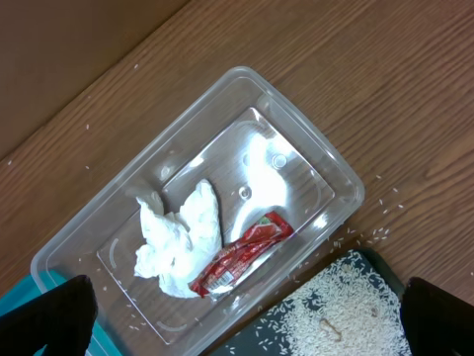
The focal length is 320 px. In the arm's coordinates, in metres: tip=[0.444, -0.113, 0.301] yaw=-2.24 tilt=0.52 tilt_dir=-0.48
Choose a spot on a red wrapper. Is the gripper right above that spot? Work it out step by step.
Red wrapper: at (271, 230)
Where the gripper would land: (274, 225)
Offset right in the image ≈ -0.004 m
Offset up in the image ≈ -0.007 m
Image right, in the arm's axes = (cos(yaw), sin(yaw)) = (cos(-2.24), sin(-2.24)) = (-0.620, -0.784)
Image up, in the arm's axes = (-sin(yaw), cos(yaw)) = (0.784, -0.620)
Move = offset right · image right + offset up · image up = -0.004 · (-0.620, -0.784) + (-0.007) · (0.784, -0.620) = (-0.003, 0.007) m
Goal = tip + move = (0.444, -0.113) + (-0.003, 0.007) = (0.441, -0.106) m
Length of the move = √((-0.003)² + 0.007²) = 0.008 m
Lined up (within 0.02 m)? 0.008 < 0.02, so yes
